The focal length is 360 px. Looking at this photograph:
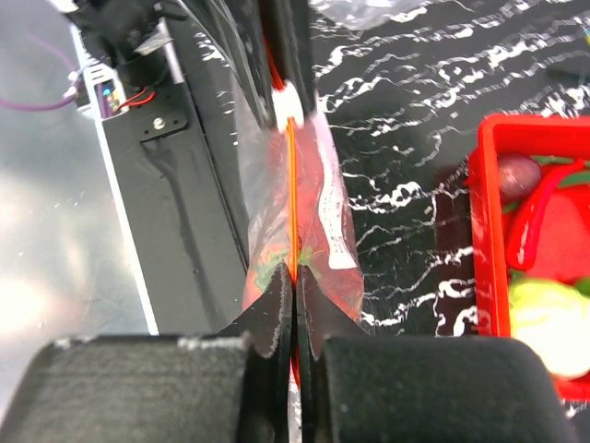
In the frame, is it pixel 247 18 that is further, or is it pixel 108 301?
pixel 108 301

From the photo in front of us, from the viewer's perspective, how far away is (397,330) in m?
0.423

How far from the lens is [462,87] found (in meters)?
0.495

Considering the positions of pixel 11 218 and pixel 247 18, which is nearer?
pixel 247 18

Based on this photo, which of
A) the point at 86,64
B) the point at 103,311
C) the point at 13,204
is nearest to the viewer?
the point at 103,311

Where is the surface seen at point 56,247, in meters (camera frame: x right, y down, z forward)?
(-0.304, 0.028, 0.449)

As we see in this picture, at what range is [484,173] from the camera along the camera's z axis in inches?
15.16

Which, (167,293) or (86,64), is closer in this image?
(167,293)

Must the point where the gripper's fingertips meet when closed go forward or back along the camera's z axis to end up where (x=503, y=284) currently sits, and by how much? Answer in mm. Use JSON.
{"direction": "forward", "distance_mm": 207}

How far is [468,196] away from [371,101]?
0.179 meters

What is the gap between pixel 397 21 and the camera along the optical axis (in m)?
0.520

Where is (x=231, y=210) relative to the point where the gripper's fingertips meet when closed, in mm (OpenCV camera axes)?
(-83, -38, 312)

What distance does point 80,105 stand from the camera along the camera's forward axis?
492 mm

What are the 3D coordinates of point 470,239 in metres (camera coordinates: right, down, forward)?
(0.213, 0.017, 0.446)

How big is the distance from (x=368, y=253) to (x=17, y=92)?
53.0 centimetres

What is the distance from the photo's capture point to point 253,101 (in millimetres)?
126

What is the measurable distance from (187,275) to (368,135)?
0.961 ft

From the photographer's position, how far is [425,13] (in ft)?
1.714

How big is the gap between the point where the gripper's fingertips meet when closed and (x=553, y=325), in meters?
0.311

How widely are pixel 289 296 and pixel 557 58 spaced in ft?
1.963

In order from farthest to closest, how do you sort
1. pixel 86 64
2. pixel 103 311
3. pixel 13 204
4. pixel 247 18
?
pixel 86 64
pixel 13 204
pixel 103 311
pixel 247 18

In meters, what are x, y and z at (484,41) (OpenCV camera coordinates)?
(0.266, -0.264, 0.511)

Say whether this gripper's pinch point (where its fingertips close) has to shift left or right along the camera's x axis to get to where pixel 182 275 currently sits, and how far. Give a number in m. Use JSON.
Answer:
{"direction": "left", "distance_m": 0.140}

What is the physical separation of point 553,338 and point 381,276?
0.178 m

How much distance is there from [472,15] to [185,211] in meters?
0.495

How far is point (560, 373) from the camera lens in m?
0.338

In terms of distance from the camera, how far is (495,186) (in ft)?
1.242
